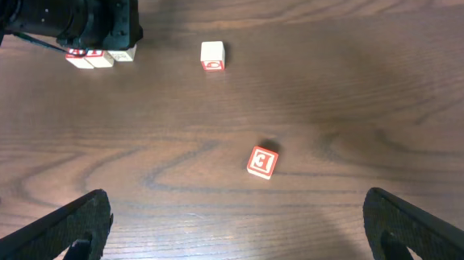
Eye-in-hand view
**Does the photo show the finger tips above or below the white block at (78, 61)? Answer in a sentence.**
In the photo, the finger tips are below the white block at (78, 61).

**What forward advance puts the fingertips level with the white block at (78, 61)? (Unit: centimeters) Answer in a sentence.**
The axial distance from the jaws to the white block at (78, 61) is 31.9 centimeters.

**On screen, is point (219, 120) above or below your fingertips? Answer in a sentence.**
In the picture, point (219, 120) is above the fingertips.

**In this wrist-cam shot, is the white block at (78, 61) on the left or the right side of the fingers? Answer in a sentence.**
For alignment with the white block at (78, 61), the direction of travel is left.

